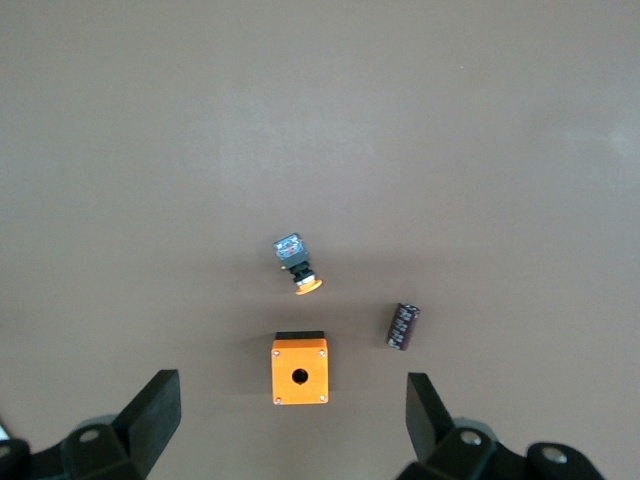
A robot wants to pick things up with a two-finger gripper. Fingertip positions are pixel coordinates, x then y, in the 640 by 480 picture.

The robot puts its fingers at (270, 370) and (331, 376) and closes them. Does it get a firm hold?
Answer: Yes

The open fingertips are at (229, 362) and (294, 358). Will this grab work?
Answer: No

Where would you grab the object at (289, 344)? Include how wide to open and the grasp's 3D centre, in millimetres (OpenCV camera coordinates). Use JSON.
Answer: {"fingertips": [[268, 367], [333, 364]], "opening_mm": 90, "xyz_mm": [-30, 172, 536]}

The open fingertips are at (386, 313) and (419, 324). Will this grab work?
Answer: Yes

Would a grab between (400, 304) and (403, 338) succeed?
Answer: No

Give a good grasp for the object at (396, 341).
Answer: [[386, 319], [417, 328]]

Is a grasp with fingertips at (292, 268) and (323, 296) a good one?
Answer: No

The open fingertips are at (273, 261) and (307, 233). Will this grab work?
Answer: Yes

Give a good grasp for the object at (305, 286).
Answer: [[280, 270], [316, 253]]

